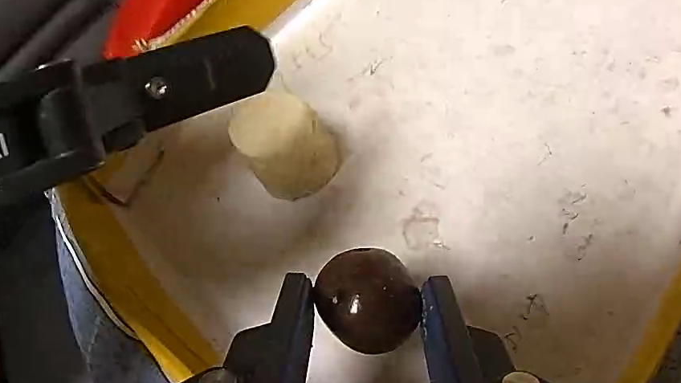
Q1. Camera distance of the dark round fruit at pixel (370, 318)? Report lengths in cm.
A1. 11.1 cm.

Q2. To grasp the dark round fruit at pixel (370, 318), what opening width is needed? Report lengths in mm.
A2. 24 mm.

